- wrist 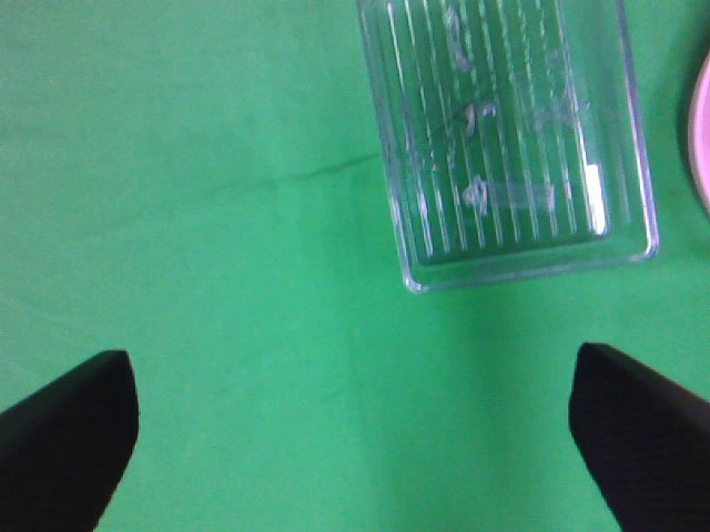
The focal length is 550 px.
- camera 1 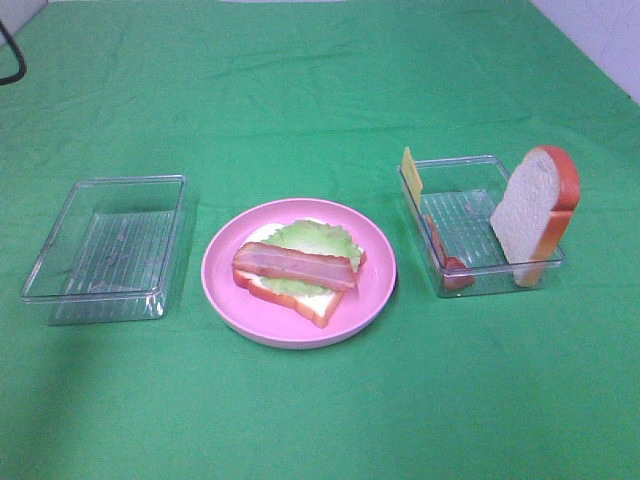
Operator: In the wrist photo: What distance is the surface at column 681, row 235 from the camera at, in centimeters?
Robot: 33.0 cm.
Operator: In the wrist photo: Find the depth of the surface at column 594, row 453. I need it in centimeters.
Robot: 11.3 cm.
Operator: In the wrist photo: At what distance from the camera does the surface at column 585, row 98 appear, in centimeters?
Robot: 32.7 cm.
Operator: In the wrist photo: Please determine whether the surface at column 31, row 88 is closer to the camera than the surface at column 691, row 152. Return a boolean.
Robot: False
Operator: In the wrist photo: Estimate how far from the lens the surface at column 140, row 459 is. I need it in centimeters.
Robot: 38.7 cm.
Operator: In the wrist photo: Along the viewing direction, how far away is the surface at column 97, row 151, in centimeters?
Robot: 36.5 cm.
